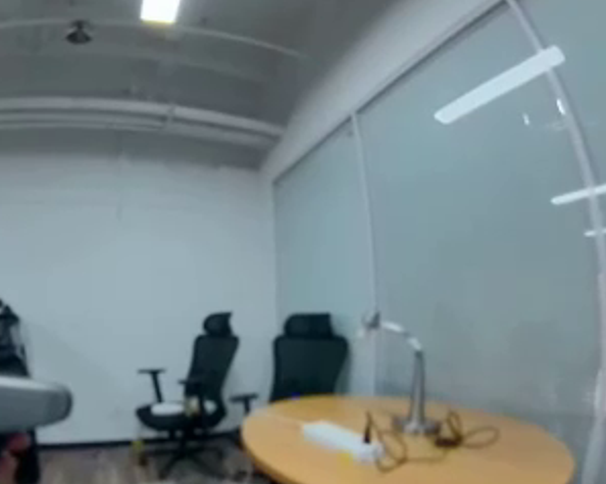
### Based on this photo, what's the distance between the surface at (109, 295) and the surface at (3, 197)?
1.30 m

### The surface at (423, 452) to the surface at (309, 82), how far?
2.59 m

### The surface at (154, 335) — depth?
2.20 m

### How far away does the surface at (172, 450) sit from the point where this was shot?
1.88 m

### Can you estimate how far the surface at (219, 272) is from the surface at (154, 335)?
0.81 m

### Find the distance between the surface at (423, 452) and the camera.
0.69 m

